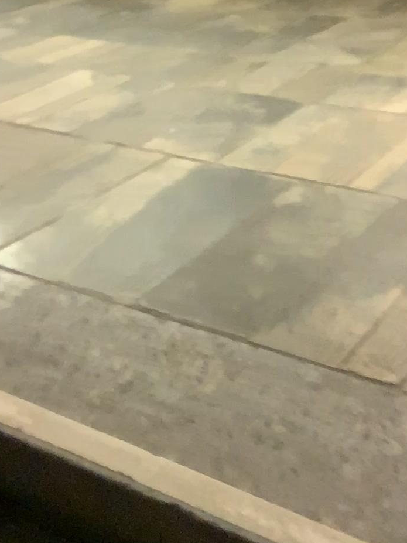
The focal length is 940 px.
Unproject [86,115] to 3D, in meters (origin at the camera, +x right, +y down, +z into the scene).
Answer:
(-0.30, -0.41, 2.43)

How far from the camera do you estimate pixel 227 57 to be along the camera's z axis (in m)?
2.80

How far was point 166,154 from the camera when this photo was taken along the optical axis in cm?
214

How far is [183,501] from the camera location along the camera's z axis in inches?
45.3

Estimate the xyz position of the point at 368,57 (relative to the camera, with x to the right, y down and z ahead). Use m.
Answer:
(0.48, -0.62, 2.70)

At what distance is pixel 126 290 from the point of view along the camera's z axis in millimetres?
1596

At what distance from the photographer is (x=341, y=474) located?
3.81ft

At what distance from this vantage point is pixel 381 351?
139 cm

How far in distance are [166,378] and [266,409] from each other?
164 millimetres

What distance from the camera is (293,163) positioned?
2043 mm

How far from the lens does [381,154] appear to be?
2050 millimetres

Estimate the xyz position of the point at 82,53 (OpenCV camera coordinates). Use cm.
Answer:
(-39, -69, 295)

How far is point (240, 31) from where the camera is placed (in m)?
3.06
